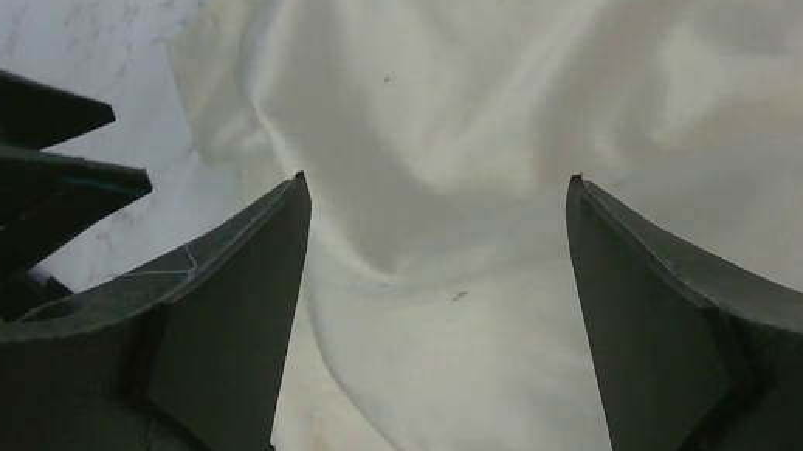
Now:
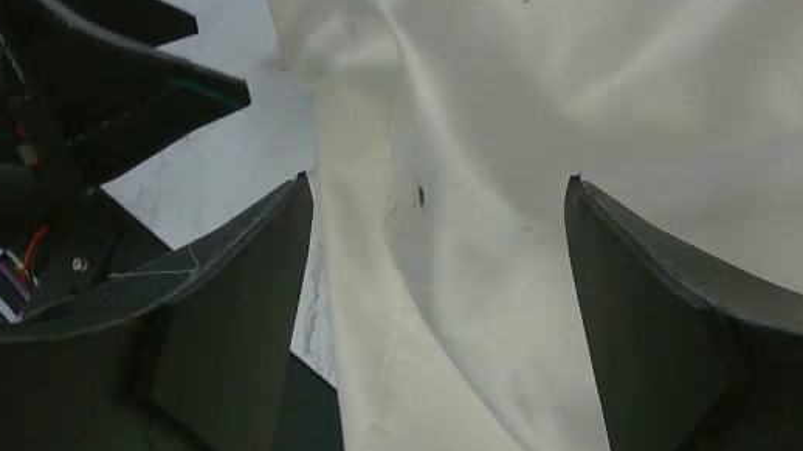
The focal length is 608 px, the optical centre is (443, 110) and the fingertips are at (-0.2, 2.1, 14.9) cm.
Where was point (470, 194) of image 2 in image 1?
[341, 258]
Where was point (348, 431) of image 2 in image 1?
out of view
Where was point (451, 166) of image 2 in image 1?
[324, 236]
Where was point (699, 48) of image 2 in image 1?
[531, 109]
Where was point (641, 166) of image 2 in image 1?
[488, 219]
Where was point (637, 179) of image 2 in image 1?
[487, 231]
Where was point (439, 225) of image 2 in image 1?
[319, 288]
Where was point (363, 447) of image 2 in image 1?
out of view
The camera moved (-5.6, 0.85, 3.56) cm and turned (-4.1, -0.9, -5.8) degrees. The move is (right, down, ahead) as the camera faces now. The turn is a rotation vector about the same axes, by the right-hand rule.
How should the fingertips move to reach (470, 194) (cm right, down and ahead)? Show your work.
Match in image 1: (341, 258)
Lens distortion: small
Without the rotation = (341, 258) rotated by (4.1, 0.9, 5.8) degrees = (340, 202)
Disparity in x = 340 - 470 = -130 px
Pixels from centre = 340 - 443 = -103 px
Depth = (focal length · move right - pixels from centre · move ahead) / disparity = (608 · (-5.6) - (-103) · 3.56) / (-130) = (-3404.8 - (-366.68)) / (-130) = -3038.12 / (-130) = 23.4 cm
Right of the camera = (x - centre x) · depth / focal length = (470 - 443) · 23.4 / 608 = 1.0 cm
Down from the camera = (y - centre y) · depth / focal length = (194 - 110) · 23.4 / 608 = 3.2 cm
Offset = (right, down, depth) - fingertips = (1.0, 3.2, 23.4) - (-0.2, 2.1, 14.9) = (1.2, 1.1, 8.5) cm
Between the fingers? no
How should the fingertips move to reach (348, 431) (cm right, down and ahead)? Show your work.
Match in image 1: out of view, so can't triangulate
Depth by eye ≈ 34.7 cm
Right of the camera ≈ -5.5 cm
Down from the camera ≈ 18.6 cm
Offset = (right, down, depth) - fingertips = (-5.5, 18.6, 34.7) - (-0.2, 2.1, 14.9) = (-5.3, 16.5, 19.8) cm
Between the fingers? no
